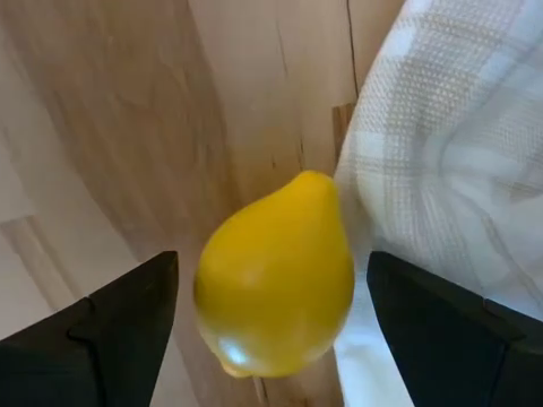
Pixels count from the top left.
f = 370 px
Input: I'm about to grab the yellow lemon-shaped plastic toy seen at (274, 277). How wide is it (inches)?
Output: 1.7 in
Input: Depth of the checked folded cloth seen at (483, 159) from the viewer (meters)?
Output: 0.108 m
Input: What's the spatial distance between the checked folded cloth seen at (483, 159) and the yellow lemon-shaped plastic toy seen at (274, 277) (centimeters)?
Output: 7.3 cm
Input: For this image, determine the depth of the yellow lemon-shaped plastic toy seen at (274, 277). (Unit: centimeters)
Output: 9.2 cm
